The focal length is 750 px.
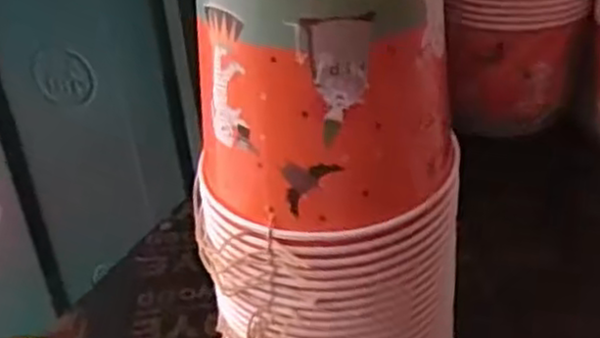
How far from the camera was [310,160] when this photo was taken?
388 mm

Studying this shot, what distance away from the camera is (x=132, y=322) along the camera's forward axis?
58.5 cm

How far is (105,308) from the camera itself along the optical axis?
0.605 m

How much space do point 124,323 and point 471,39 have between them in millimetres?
411

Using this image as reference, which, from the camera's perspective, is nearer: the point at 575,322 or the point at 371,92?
the point at 371,92

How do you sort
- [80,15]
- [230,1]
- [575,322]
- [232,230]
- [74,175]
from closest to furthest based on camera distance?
[230,1]
[232,230]
[575,322]
[80,15]
[74,175]

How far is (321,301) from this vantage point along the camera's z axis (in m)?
0.431

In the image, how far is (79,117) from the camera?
79.7 centimetres

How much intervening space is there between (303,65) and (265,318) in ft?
0.561

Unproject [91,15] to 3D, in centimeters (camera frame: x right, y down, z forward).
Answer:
(-20.4, -15.1, 74.1)

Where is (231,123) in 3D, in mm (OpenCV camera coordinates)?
(-36, -24, 402)

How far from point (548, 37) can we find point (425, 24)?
1.273 ft

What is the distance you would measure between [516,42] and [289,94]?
417 millimetres

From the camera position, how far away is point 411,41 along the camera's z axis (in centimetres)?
37.9

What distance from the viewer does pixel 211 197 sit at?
0.450 m

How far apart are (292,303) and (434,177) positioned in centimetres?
11.0

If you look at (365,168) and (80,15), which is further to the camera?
(80,15)

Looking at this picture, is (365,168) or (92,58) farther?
(92,58)

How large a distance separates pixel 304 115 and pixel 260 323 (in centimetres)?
15.0

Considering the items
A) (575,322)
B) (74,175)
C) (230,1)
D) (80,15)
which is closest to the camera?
(230,1)

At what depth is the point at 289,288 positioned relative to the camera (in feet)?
1.427

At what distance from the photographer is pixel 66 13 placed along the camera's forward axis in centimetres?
74.8

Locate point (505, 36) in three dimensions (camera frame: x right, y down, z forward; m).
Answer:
(0.199, -0.128, 0.715)
